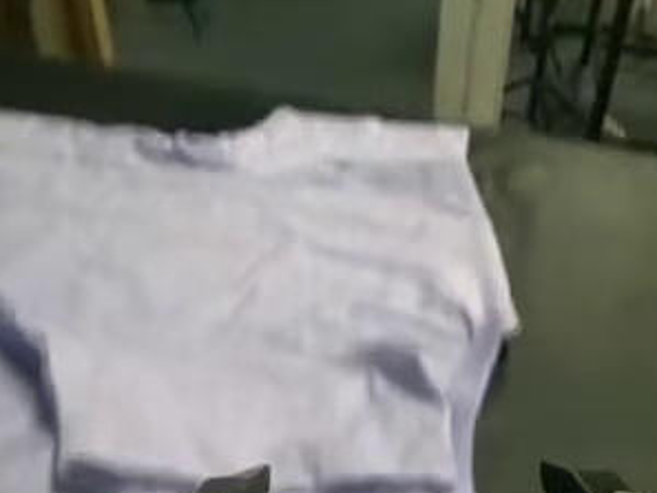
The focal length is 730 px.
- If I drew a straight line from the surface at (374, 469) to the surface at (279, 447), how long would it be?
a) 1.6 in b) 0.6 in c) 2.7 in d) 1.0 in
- a) 1.6 in
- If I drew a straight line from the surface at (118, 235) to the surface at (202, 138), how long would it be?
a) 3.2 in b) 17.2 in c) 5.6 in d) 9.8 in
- c) 5.6 in
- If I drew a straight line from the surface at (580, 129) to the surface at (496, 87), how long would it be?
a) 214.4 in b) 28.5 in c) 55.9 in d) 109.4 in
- c) 55.9 in
